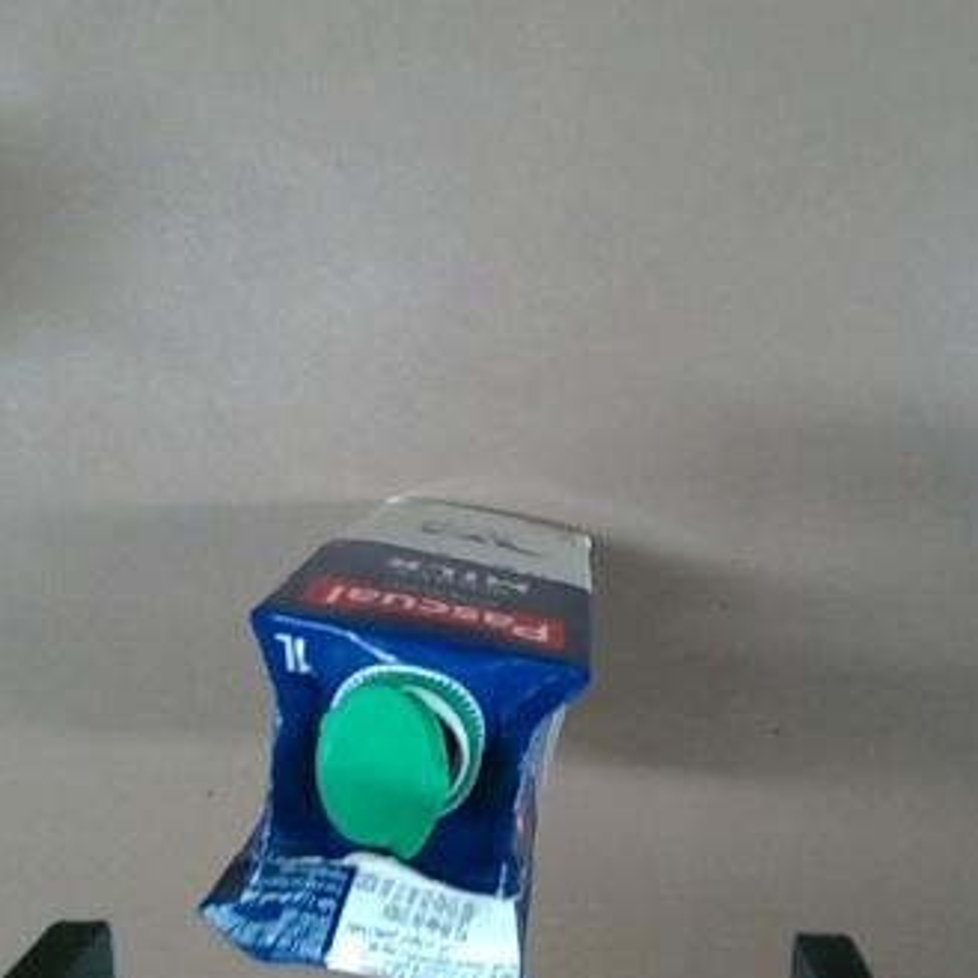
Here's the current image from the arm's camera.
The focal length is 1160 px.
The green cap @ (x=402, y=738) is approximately 32mm in width.
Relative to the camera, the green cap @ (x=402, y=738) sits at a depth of 222mm.
